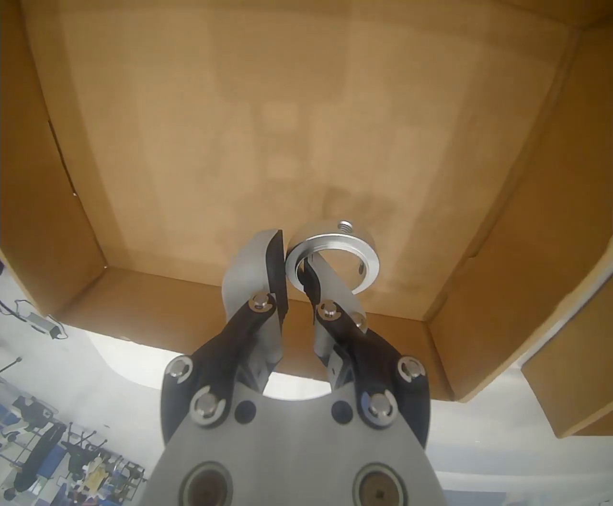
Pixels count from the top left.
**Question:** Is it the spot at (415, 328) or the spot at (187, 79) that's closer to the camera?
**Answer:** The spot at (187, 79)

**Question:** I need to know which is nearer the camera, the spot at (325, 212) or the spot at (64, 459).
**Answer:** The spot at (325, 212)

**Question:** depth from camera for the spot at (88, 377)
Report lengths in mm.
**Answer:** Approximately 1874 millimetres

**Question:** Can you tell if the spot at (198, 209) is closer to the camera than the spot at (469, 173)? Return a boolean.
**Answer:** False

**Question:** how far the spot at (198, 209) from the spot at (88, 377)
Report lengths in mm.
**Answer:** Approximately 2689 millimetres

